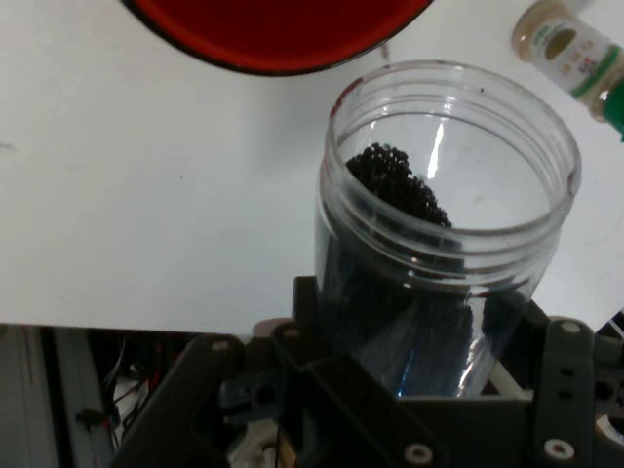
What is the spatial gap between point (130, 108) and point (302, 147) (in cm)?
10.5

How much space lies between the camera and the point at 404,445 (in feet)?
0.305

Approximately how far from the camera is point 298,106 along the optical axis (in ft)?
1.084

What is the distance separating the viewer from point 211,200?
1.145ft

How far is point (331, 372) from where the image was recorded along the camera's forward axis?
11.3 centimetres

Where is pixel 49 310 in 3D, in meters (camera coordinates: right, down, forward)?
(-0.157, 0.046, 0.355)

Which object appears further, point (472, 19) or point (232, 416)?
point (472, 19)

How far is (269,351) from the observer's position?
142mm

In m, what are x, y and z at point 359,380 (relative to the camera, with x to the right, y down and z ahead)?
(0.009, 0.028, 0.111)

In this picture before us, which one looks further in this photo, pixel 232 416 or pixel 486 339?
pixel 486 339

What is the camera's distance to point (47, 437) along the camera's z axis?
22.75 inches

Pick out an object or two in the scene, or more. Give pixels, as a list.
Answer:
- jar (443,234)

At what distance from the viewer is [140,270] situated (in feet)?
1.193

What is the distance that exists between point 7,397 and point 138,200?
0.383m

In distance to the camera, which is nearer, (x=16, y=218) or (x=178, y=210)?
(x=16, y=218)

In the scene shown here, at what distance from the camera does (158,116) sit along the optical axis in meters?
0.298

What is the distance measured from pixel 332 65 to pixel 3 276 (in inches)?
8.46

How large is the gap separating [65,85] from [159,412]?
205 mm
